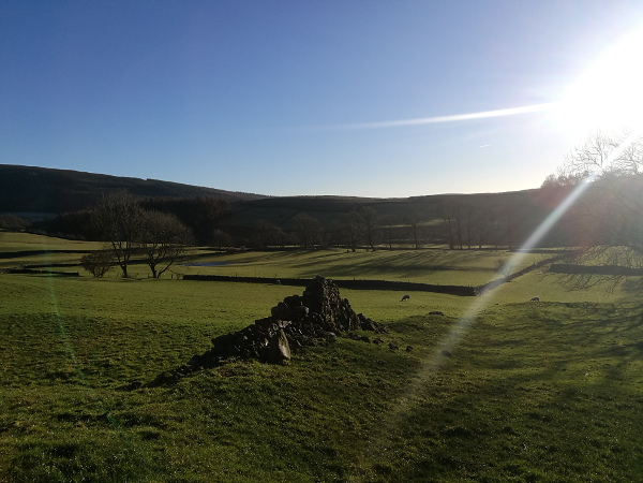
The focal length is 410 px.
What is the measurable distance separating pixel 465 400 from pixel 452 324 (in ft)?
47.3

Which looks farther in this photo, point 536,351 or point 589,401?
point 536,351

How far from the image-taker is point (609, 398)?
15320 millimetres

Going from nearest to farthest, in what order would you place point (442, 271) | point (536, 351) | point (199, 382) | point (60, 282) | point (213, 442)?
point (213, 442) < point (199, 382) < point (536, 351) < point (60, 282) < point (442, 271)

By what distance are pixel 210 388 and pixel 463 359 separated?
13.6 metres

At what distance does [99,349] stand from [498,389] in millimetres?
18402

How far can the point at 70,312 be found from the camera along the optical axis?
2775 centimetres

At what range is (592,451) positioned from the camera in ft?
38.2

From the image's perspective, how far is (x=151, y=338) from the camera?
22.3m

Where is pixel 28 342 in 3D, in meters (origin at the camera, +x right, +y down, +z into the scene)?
(-14.87, 5.14, 20.86)

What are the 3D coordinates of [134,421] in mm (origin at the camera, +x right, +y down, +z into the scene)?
(-4753, 4562, 10453)

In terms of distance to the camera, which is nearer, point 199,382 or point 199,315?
point 199,382

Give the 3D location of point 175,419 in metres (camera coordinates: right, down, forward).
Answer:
(-3.82, 4.63, 10.74)

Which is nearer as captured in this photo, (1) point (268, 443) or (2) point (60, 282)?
(1) point (268, 443)

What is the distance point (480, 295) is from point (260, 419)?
42285mm

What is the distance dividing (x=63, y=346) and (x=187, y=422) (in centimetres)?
1377

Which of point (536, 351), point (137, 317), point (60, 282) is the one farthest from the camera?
point (60, 282)

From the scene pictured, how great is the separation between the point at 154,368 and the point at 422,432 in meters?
11.1

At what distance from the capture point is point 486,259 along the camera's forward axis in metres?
76.2

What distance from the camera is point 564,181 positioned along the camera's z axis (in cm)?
3241

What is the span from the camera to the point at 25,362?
1806 centimetres

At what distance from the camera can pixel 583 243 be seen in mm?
28281

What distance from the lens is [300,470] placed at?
9.71 metres
